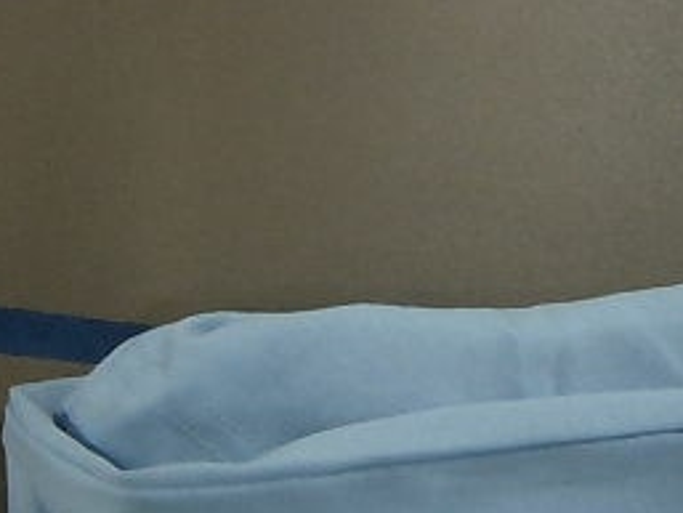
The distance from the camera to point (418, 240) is 29.7 centimetres.
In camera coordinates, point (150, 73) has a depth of 29.7 centimetres.
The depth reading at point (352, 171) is 29.9 centimetres.
